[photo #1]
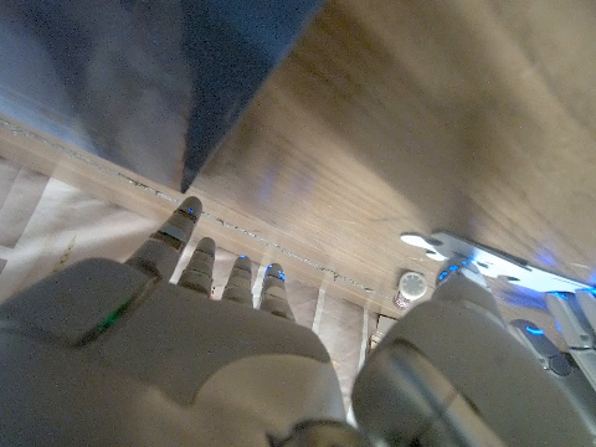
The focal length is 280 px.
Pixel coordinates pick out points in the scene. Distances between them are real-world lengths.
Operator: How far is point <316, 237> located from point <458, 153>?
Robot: 142 millimetres
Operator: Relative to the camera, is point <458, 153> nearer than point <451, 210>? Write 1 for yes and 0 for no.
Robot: 1
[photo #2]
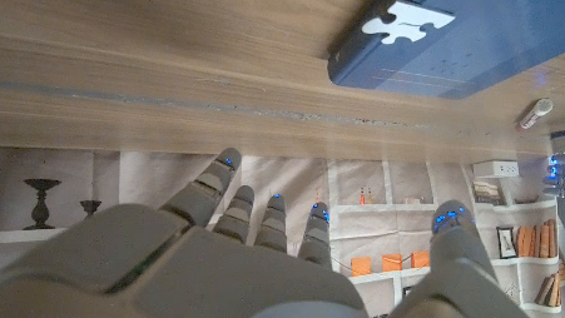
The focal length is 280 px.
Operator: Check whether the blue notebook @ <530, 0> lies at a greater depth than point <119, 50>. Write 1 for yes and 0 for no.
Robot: 0
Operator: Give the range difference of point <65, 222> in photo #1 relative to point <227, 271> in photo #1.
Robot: -123 millimetres
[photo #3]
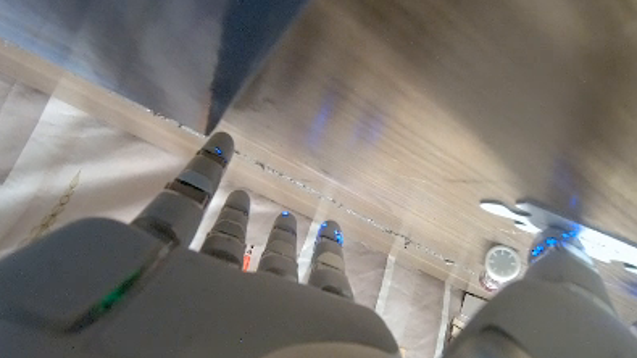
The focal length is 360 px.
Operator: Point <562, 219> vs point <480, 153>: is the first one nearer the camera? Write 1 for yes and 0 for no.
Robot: 0
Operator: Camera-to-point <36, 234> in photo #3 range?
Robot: 439 millimetres
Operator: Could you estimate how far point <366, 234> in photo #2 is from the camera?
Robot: 677 millimetres
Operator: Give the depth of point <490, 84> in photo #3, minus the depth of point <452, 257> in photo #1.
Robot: -75 millimetres
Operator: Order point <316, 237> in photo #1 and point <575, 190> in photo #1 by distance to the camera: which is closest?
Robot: point <575, 190> in photo #1
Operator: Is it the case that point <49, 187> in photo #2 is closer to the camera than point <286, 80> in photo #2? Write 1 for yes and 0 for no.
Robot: 0
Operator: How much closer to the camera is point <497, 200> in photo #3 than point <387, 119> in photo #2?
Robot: 276 millimetres
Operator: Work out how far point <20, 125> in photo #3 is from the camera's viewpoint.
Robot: 447 millimetres
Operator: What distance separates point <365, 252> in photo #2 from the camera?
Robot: 666 millimetres
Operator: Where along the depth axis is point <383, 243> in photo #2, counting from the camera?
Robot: 687 millimetres
